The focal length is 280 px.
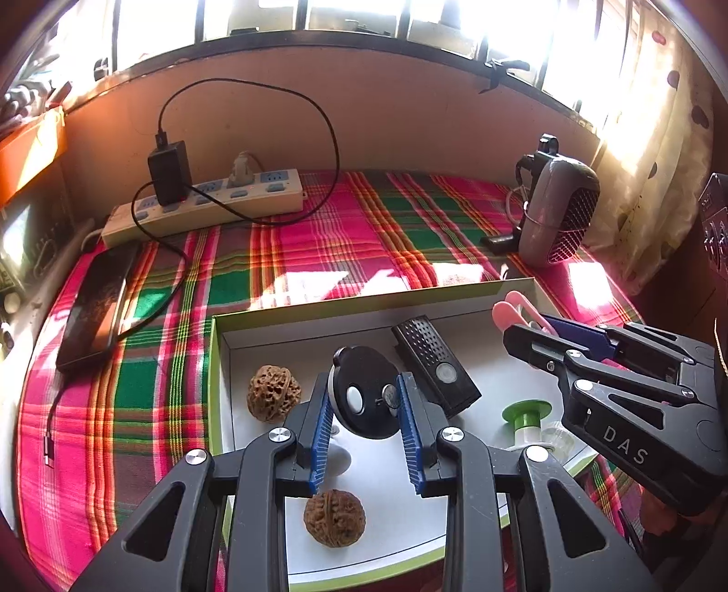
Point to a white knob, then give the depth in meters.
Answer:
(339, 458), 0.119 meters

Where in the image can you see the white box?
(218,359)

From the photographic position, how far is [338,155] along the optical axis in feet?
1.148

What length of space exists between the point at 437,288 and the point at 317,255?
11.8 cm

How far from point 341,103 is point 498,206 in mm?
280

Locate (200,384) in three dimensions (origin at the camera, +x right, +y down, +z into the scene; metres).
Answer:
(-0.104, 0.048, 0.152)

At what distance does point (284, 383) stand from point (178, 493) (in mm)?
88

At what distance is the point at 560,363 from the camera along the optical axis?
0.340 feet

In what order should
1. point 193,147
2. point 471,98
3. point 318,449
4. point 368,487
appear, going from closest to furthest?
1. point 318,449
2. point 368,487
3. point 193,147
4. point 471,98

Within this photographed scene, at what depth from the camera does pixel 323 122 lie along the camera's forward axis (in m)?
0.326

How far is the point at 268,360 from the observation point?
169 mm

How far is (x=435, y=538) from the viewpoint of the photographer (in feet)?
0.358

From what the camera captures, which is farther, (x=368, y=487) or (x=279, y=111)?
(x=279, y=111)

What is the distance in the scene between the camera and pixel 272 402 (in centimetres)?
12.9

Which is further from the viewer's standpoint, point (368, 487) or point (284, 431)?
point (368, 487)

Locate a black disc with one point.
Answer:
[367,391]

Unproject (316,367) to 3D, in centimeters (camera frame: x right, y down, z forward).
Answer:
(-2.9, 3.6, 17.0)

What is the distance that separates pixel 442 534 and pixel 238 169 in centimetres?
37.4

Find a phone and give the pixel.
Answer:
[98, 310]

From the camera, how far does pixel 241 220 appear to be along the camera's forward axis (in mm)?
273

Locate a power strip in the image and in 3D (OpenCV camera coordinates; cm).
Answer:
(204, 205), at (-16.9, -11.1, 25.0)

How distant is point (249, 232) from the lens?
0.259 m
